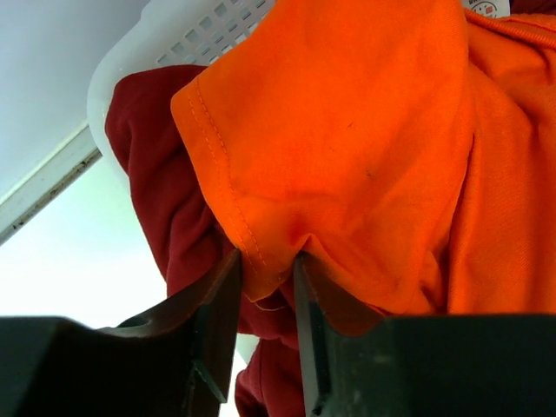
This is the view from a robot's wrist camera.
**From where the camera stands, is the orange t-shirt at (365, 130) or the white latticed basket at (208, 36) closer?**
The orange t-shirt

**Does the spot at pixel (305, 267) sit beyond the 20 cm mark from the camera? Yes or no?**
No

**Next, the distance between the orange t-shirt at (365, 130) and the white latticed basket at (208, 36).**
10.5 cm

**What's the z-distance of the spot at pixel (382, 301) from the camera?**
13.0 cm

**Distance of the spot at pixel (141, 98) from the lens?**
17.1 cm

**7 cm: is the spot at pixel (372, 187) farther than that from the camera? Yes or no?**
Yes

